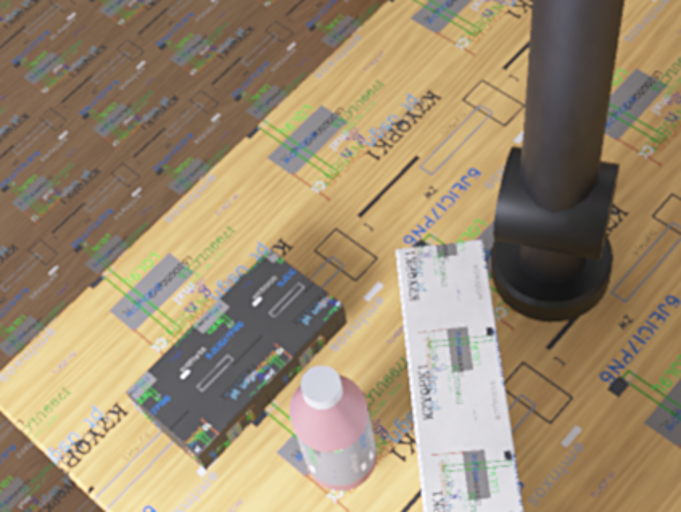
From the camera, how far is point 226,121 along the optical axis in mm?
2187

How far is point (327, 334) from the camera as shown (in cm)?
111.0

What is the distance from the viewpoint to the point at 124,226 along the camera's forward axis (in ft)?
6.884

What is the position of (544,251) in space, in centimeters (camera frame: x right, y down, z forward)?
(17.1, -0.3, 104.7)

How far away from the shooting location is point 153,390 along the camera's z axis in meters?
1.075

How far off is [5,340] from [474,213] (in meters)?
1.090

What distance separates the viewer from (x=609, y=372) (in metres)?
1.083

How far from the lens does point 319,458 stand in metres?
0.989

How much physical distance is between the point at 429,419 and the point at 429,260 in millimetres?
112

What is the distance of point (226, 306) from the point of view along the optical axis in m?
1.109

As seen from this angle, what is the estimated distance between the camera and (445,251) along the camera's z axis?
0.820 meters

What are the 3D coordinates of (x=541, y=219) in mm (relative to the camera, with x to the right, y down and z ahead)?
(161, -29, 1001)
